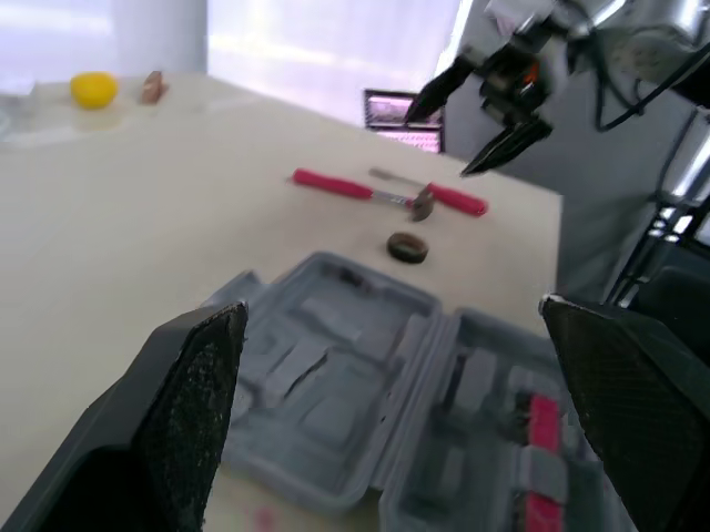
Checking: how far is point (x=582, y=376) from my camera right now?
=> 0.087 m
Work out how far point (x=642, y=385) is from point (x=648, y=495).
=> 0.017 m
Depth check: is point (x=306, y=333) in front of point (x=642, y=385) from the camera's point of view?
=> no
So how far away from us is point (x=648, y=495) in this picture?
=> 0.068 m
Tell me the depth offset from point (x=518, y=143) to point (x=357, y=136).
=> 0.399 m
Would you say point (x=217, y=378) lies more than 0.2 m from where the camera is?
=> no
